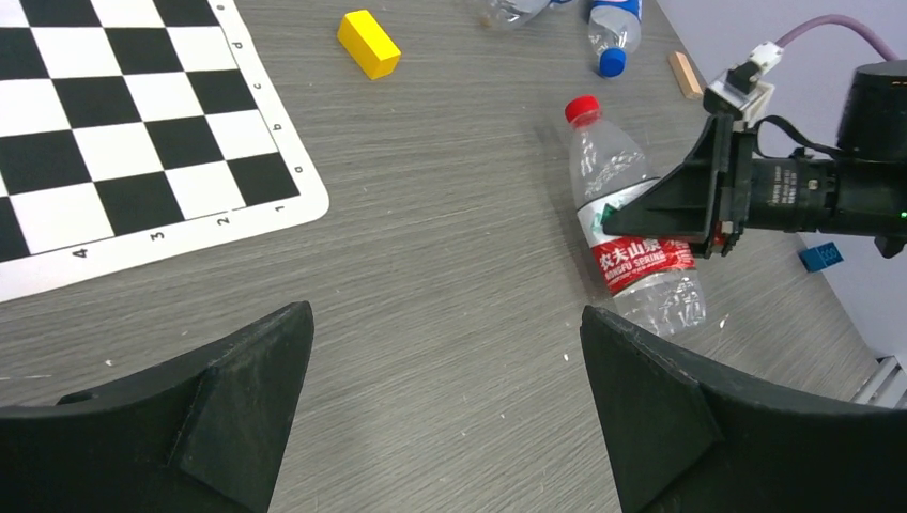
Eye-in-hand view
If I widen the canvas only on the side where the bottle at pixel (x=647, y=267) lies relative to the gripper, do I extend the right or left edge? right
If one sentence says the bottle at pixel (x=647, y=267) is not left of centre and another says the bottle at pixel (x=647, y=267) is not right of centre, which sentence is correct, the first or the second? the first
